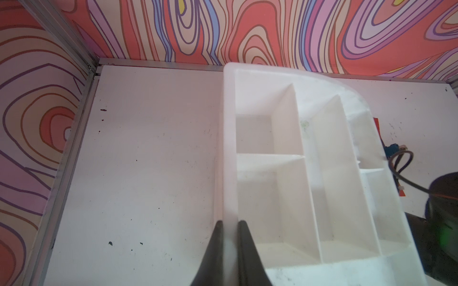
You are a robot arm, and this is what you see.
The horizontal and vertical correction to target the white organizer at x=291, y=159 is 5.9 cm right and 0.4 cm up.
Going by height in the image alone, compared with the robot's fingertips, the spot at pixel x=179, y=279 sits lower.
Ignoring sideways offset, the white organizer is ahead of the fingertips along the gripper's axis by 6.7 cm.
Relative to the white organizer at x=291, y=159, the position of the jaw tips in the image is lower.
